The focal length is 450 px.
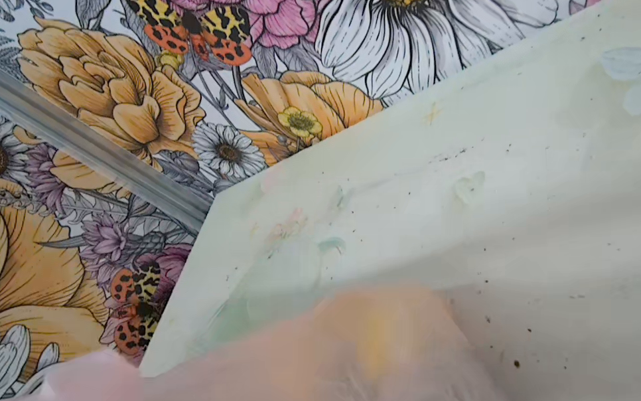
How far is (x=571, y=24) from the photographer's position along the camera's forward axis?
16.21 inches

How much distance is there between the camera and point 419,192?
0.454 meters

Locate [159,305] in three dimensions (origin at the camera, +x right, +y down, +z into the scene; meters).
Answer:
(-0.280, 0.183, 0.875)

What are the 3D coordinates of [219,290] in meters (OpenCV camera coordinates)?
(-0.138, 0.126, 0.687)

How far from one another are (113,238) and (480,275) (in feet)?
2.308

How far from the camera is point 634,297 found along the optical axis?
0.241 m

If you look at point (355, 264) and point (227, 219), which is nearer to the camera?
point (355, 264)

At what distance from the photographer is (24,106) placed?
0.814 meters

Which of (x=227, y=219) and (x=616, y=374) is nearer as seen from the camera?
(x=616, y=374)

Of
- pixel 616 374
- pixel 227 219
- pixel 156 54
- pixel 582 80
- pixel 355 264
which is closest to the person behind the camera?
pixel 616 374

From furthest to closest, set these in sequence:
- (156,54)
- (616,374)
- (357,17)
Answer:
1. (156,54)
2. (357,17)
3. (616,374)

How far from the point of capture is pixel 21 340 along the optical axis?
0.740 m

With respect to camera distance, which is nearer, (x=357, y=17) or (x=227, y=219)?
(x=357, y=17)

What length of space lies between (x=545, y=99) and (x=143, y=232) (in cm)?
74.2

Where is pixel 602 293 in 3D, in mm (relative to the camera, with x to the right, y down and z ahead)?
(184, 57, 258)

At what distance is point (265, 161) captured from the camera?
79.1 centimetres

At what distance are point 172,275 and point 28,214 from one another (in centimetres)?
23.2

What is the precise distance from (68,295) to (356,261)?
1.769 feet

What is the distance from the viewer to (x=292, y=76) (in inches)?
24.48

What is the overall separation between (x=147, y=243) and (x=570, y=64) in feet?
2.509

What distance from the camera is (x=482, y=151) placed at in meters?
0.415

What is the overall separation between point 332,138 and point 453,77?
0.694 feet

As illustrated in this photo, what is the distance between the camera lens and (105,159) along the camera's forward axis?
0.870m
